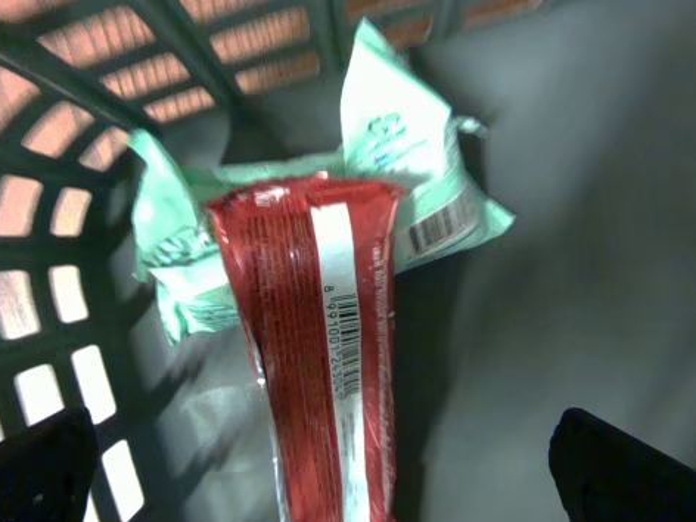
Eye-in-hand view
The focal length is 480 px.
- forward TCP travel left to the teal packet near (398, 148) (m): 0.07
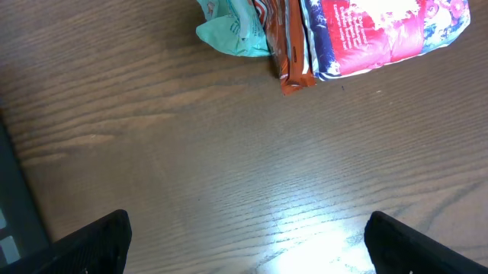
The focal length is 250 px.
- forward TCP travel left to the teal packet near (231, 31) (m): 0.17
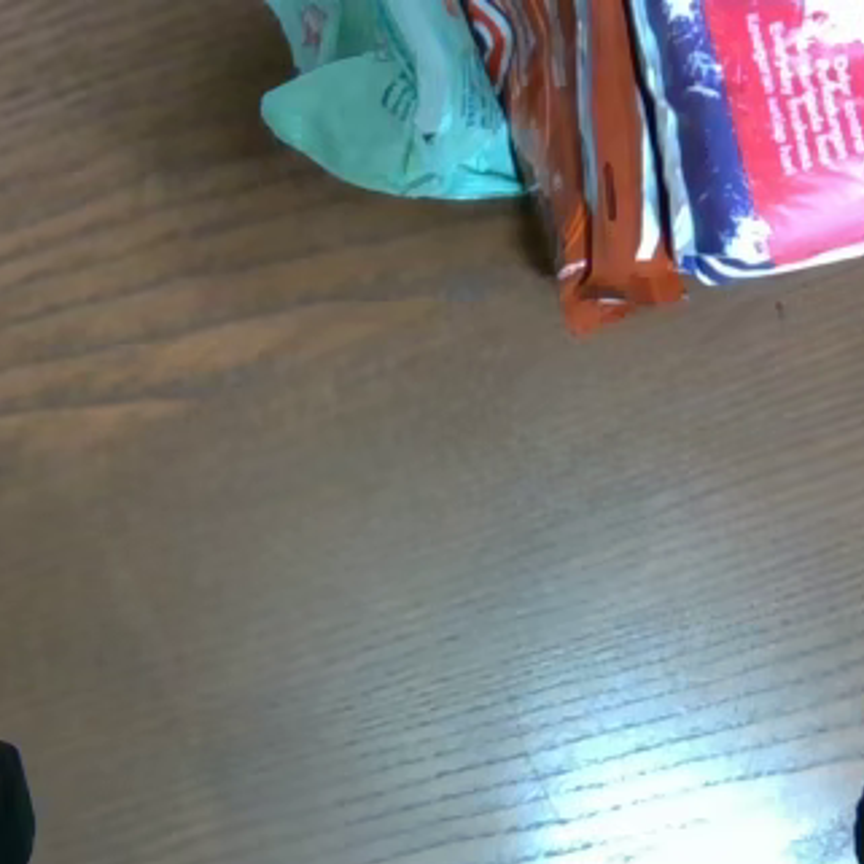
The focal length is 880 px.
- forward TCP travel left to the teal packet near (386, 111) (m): 0.17
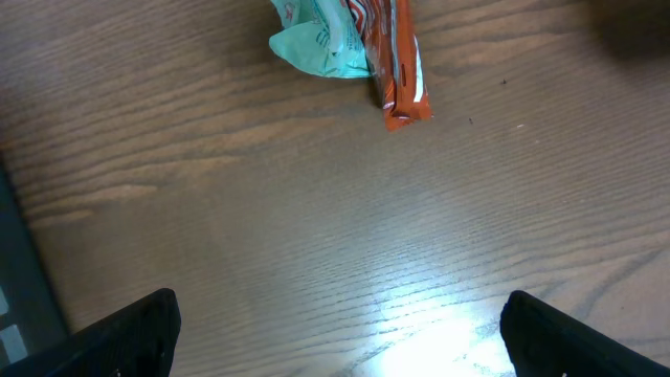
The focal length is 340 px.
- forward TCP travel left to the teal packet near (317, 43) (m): 0.17
